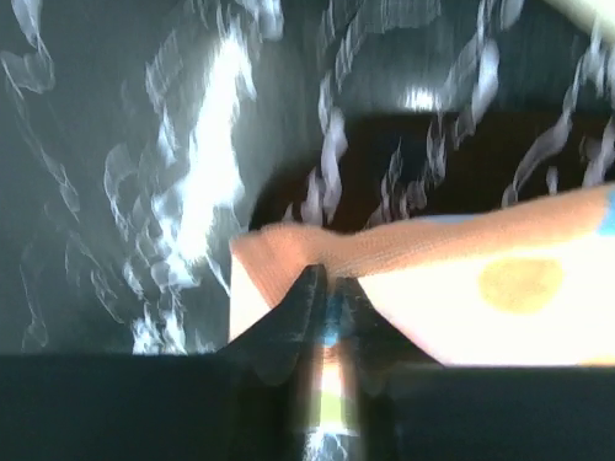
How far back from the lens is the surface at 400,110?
21 cm
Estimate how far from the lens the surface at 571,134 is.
21 cm
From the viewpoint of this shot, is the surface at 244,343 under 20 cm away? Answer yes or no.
Yes
